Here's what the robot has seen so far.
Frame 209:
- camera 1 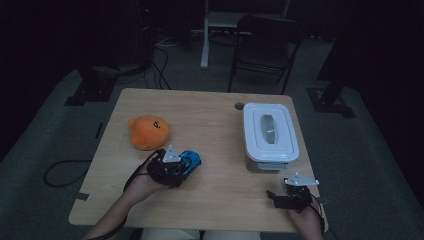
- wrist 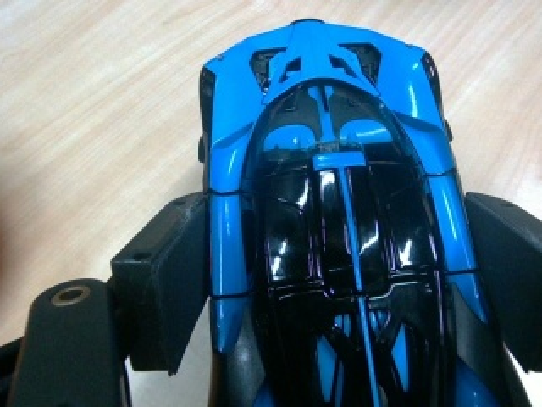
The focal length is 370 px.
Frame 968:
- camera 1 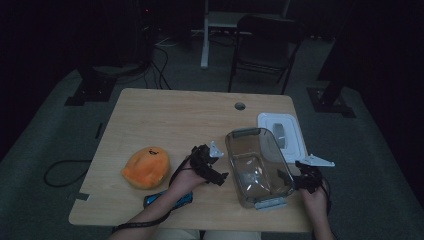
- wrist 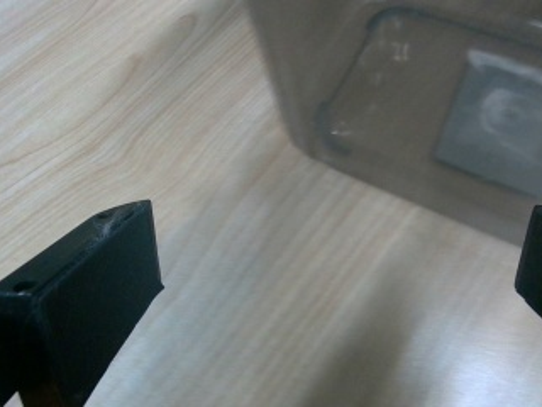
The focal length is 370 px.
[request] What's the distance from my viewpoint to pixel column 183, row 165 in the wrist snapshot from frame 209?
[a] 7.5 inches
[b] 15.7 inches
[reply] [a]
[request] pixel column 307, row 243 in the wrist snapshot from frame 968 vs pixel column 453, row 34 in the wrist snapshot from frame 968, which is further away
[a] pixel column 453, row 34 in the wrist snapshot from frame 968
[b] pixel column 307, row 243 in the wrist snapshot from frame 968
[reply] [a]
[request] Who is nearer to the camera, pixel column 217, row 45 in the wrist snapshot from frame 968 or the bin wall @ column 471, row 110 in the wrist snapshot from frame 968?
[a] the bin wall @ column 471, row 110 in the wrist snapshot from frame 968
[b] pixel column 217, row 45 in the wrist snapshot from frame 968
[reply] [a]
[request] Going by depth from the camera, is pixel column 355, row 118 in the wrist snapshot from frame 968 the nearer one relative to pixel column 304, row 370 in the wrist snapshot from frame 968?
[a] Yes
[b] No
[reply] [b]
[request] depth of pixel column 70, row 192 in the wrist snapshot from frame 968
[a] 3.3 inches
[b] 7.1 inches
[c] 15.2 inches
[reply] [b]
